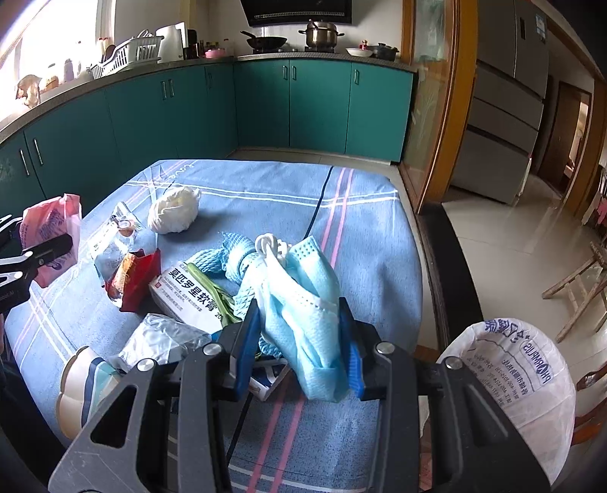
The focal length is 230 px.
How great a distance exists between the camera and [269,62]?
4.069 ft

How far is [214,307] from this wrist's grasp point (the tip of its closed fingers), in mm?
76

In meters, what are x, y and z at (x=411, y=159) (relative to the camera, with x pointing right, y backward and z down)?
(0.731, -1.345, -0.576)

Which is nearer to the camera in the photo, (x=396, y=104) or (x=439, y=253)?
(x=439, y=253)

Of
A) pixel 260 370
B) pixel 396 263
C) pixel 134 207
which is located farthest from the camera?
pixel 134 207

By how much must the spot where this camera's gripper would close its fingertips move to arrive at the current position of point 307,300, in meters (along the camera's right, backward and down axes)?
(0.002, 0.037, -0.015)

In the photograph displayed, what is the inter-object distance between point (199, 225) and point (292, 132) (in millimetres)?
1558

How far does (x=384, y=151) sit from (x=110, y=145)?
5.517 ft

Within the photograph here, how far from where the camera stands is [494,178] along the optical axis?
1236mm

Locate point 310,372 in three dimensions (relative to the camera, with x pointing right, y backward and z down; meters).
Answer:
(0.004, -0.086, 0.052)

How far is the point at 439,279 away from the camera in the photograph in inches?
32.63

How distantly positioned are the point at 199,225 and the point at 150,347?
0.638ft

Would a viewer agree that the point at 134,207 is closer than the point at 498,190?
Yes

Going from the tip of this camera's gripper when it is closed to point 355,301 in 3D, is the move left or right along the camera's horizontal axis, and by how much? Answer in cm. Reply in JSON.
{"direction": "right", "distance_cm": 4.8}

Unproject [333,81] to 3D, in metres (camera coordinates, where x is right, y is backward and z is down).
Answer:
(0.221, -1.279, -1.107)

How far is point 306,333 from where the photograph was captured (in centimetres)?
9.1

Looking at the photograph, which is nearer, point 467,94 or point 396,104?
point 467,94

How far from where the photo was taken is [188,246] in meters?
0.250

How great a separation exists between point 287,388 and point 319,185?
0.916 ft

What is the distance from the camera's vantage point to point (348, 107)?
54.63 inches

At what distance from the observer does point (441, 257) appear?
3.024 feet

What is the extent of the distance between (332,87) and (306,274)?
1.637 meters

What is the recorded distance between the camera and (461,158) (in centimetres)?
123.7

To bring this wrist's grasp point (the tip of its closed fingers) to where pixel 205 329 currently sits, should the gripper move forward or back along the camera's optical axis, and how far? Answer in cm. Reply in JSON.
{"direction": "forward", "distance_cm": 2.3}

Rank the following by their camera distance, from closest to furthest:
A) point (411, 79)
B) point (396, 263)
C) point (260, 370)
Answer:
point (260, 370) → point (396, 263) → point (411, 79)

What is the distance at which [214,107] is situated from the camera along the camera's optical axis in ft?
4.106

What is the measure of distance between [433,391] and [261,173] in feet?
1.251
